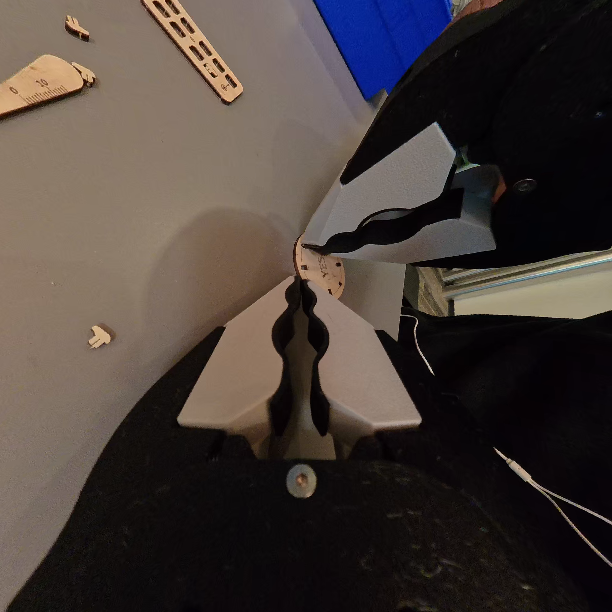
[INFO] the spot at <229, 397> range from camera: 7.1 centimetres
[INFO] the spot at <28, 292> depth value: 7.8 centimetres
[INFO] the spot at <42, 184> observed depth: 8.6 centimetres
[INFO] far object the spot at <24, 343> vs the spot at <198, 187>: the spot at <198, 187>
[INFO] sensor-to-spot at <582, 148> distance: 6.8 centimetres
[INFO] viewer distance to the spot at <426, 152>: 8.5 centimetres
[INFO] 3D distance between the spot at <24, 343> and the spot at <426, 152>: 13.8 centimetres
